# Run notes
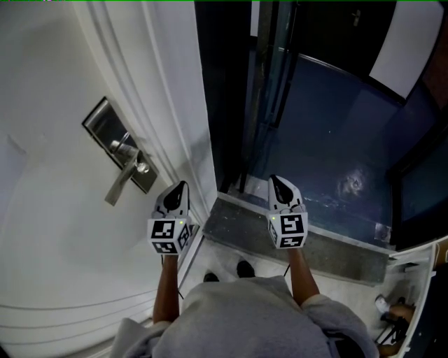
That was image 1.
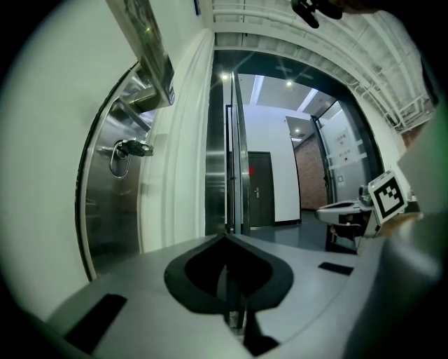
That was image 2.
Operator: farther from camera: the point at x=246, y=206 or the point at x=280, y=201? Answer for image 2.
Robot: point at x=280, y=201
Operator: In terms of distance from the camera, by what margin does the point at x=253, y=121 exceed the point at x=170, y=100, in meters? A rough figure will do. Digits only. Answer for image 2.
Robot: 3.6
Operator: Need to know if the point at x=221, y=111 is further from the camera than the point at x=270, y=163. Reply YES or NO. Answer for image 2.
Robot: NO.
